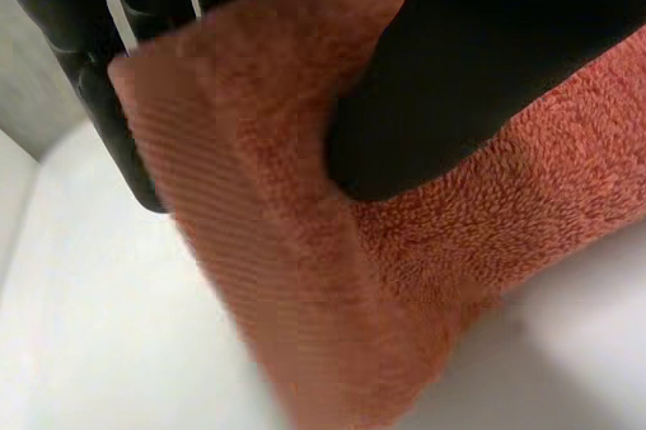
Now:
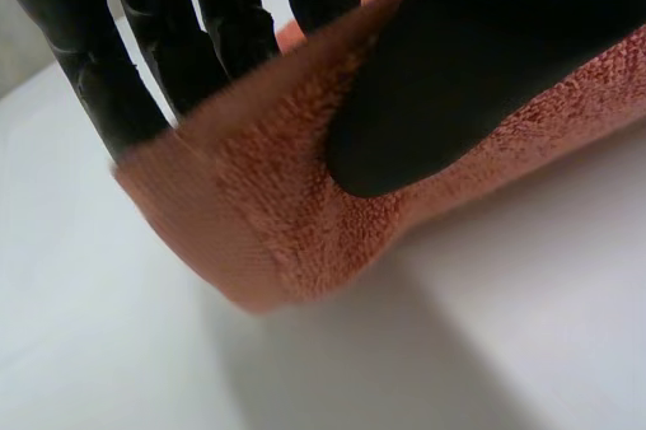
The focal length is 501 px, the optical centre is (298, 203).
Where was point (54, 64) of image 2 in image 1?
hidden
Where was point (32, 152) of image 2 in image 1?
[93, 200]
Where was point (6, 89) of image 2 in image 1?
[69, 128]
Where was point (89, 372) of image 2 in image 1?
out of view
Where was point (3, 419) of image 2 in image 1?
out of view
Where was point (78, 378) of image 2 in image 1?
out of view
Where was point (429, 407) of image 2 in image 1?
out of view
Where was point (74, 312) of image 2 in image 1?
out of view
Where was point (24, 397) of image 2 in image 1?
out of view
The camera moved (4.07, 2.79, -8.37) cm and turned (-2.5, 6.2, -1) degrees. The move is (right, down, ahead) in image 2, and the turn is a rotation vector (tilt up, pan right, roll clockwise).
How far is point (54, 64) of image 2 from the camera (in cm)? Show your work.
Same point in image 1: hidden, so can't triangulate
Depth ≈ 70.4 cm
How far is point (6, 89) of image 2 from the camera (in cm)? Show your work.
Same point in image 1: (69, 128)
Lens distortion: small
With the camera's turn undone = (69, 128) rotated by (2.5, -6.2, 1) degrees = (-1, 96)
Parallax in x = -1 − 6 = -7 px, too small to triangulate
Depth ≈ 71.0 cm
